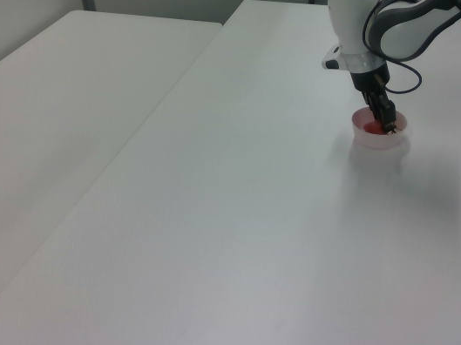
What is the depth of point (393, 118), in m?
1.13
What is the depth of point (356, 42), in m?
1.03
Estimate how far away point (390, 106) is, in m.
1.09
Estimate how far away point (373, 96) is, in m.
1.12
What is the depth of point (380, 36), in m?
0.92
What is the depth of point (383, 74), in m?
1.08
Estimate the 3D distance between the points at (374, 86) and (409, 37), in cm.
20.3
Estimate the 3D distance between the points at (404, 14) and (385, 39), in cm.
5.0
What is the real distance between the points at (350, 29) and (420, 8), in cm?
15.2
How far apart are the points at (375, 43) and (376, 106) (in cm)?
22.9
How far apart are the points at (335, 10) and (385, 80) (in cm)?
19.5
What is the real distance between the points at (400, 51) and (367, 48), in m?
0.12
